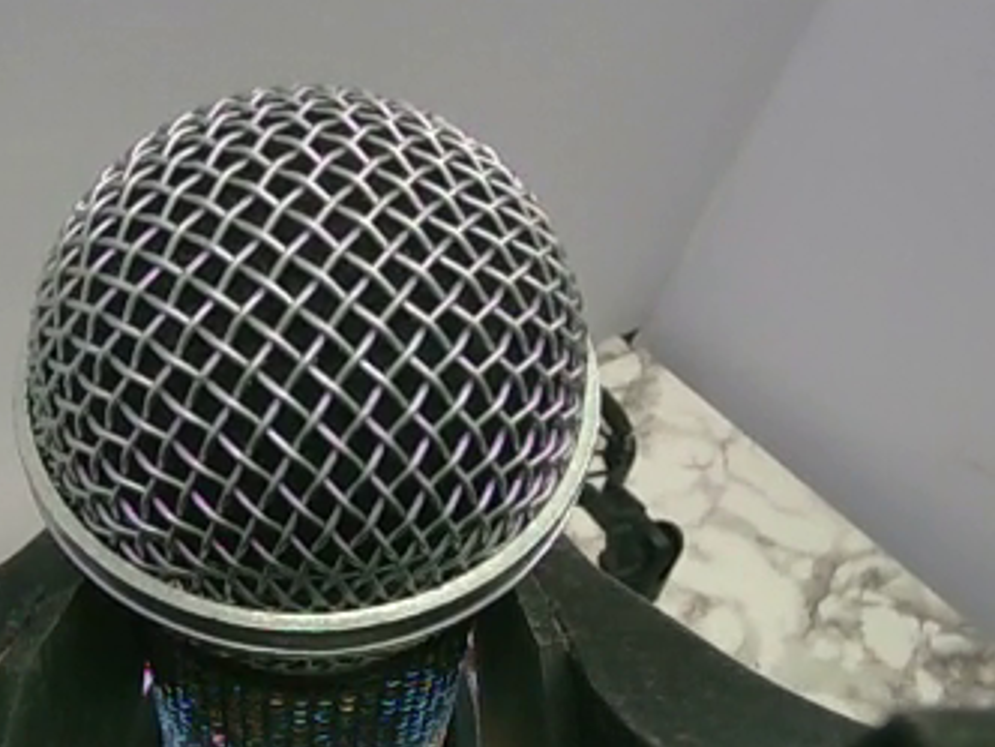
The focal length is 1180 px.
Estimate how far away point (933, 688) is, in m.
0.72
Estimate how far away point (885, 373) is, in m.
0.82
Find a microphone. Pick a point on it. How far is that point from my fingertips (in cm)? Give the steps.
Where the fingertips would meet: pixel (317, 501), depth ≈ 14.9 cm
Microphone: pixel (310, 430), depth ≈ 9.3 cm
Forward = object depth - fingertip depth = 9.3 - 14.9 = -5.6 cm
Right of the fingertips ≈ 0.2 cm
Down from the fingertips ≈ -1.3 cm
Straight-line distance = √(forward² + right² + down²) = √((-5.6)² + 0.2² + (-1.3)²) = 5.8 cm
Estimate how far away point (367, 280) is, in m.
0.10
